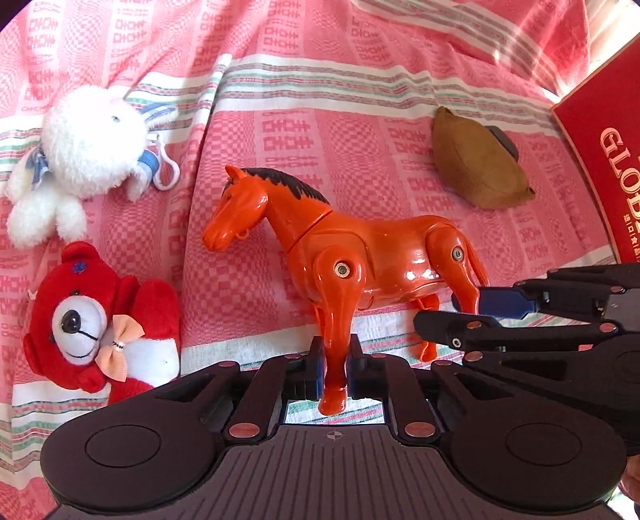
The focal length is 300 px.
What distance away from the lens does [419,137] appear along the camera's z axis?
24.3 centimetres

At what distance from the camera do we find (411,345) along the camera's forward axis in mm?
187

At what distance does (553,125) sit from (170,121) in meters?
0.498

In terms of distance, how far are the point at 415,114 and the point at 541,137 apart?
20.8 cm

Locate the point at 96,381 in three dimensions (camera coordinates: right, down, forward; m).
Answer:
(-0.122, 0.056, 0.111)

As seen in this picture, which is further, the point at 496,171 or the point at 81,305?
the point at 496,171

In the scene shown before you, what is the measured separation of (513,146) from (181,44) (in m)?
0.376

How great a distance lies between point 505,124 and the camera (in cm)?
29.1

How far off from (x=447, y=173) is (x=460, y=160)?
0.016 metres

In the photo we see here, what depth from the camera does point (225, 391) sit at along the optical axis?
7.9cm

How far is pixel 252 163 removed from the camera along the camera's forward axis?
0.193 meters

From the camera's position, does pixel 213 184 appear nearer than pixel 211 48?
Yes

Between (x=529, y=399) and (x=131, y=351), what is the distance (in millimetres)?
167

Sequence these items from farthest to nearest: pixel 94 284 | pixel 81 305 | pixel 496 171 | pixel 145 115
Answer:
1. pixel 496 171
2. pixel 145 115
3. pixel 94 284
4. pixel 81 305

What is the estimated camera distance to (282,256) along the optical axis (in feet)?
0.595

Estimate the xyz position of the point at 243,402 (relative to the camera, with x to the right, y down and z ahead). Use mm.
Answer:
(-24, 35, 72)

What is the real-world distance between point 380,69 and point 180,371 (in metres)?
0.329

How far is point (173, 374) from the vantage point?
144 mm

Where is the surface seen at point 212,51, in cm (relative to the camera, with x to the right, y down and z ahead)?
(-12.1, -22.2, 22.2)

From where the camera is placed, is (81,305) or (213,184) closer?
(81,305)

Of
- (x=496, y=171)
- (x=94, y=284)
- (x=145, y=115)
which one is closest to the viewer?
(x=94, y=284)

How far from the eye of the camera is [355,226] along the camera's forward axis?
138 mm

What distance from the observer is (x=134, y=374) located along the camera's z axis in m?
0.122
